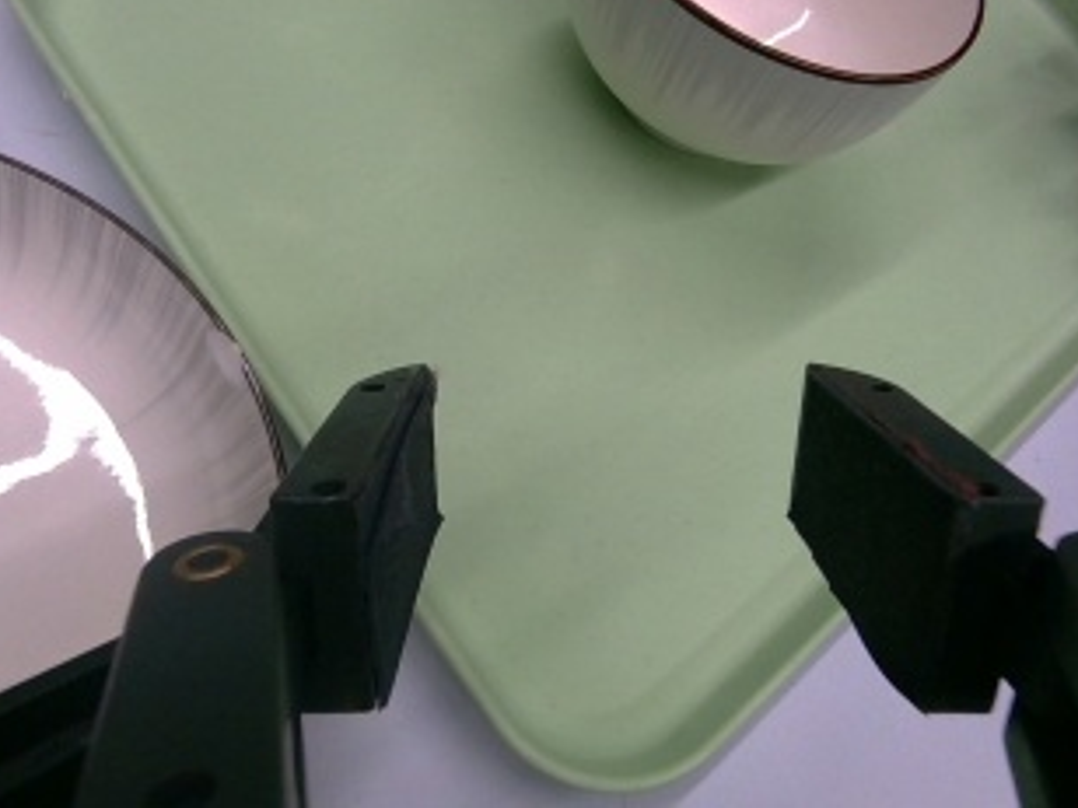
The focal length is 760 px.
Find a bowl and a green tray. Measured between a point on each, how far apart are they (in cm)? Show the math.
Bowl: at (768, 64), depth ≈ 17.2 cm
Green tray: at (414, 201), depth ≈ 20.6 cm
Difference in the image plane ≈ 8.9 cm
Depth difference = 20.6 - 17.2 = 3.4 cm
Straight-line distance = √(difference in the image plane² + depth difference²) = √(8.9² + 3.4²) = 9.5 cm
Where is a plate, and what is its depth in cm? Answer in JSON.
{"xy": [33, 438], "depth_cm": 15.3}
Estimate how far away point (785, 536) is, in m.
0.200
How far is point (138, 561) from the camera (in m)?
0.150
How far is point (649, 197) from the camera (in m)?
0.230
